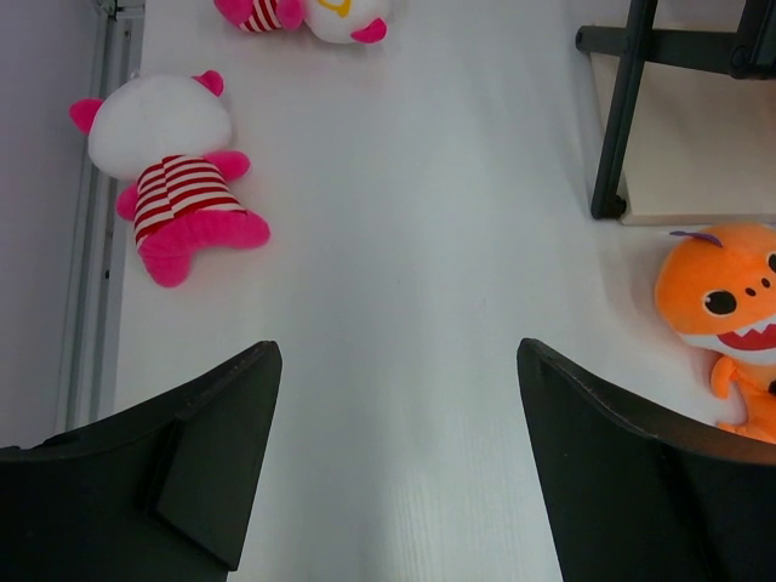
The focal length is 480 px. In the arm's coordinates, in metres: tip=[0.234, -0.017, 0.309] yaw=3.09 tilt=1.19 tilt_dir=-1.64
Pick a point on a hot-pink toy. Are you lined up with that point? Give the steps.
Hot-pink toy: pixel (160, 133)
Going straight down, the gripper lands at: (389, 416)
Offset right in the picture ≈ -0.208 m
Offset up in the picture ≈ 0.238 m
Picture right, in the arm's axes = (cos(yaw), sin(yaw)) = (cos(3.09), sin(3.09)) = (-0.999, 0.052)
Picture up, in the arm's axes = (-sin(yaw), cos(yaw)) = (-0.052, -0.999)
Move = offset right * picture right + offset up * picture up = -0.208 * (-0.999, 0.052) + 0.238 * (-0.052, -0.999) = (0.195, -0.249) m
Goal = tip + move = (0.234, -0.017) + (0.195, -0.249) = (0.429, -0.266) m
Distance to move = sqrt(0.195^2 + (-0.249)^2) = 0.316 m
Lined up (within 0.02 m)? 0.316 >= 0.02, so no
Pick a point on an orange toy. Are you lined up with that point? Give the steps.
Orange toy: pixel (715, 290)
Going straight down, the gripper lands at: (389, 416)
Offset right in the picture ≈ 0.266 m
Offset up in the picture ≈ 0.096 m
Picture right, in the arm's axes = (cos(yaw), sin(yaw)) = (cos(3.09), sin(3.09)) = (-0.999, 0.052)
Picture up, in the arm's axes = (-sin(yaw), cos(yaw)) = (-0.052, -0.999)
Move = offset right * picture right + offset up * picture up = 0.266 * (-0.999, 0.052) + 0.096 * (-0.052, -0.999) = (-0.271, -0.082) m
Goal = tip + move = (0.234, -0.017) + (-0.271, -0.082) = (-0.037, -0.099) m
Distance to move = sqrt((-0.271)^2 + (-0.082)^2) = 0.283 m
Lined up (within 0.02 m)? 0.283 >= 0.02, so no
